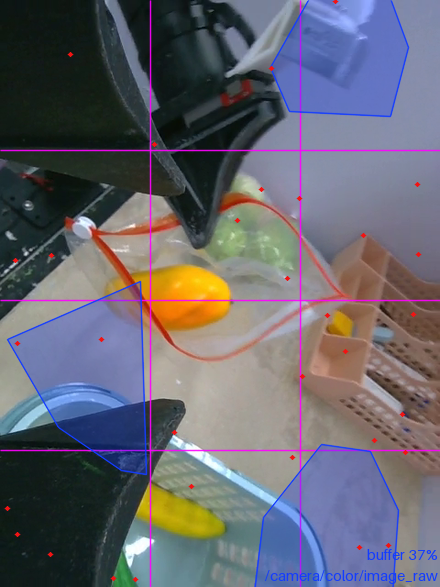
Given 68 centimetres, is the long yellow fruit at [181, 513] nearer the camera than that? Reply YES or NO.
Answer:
YES.
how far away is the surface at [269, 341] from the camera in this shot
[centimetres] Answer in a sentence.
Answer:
It's roughly 60.0 centimetres from the lens.
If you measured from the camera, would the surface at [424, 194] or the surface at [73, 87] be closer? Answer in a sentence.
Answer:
The surface at [73, 87] is closer to the camera.
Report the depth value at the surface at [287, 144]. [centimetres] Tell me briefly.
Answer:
Looks like 66.6 centimetres.
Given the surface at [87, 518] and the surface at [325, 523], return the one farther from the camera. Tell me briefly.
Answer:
Looks like the surface at [325, 523].
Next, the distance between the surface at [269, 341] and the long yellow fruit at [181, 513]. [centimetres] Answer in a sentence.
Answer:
They're about 29.6 centimetres apart.
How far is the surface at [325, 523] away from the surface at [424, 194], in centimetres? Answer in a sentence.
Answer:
I get 56.0 centimetres.
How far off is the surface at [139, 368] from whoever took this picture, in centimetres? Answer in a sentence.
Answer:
Its depth is about 48.0 centimetres.
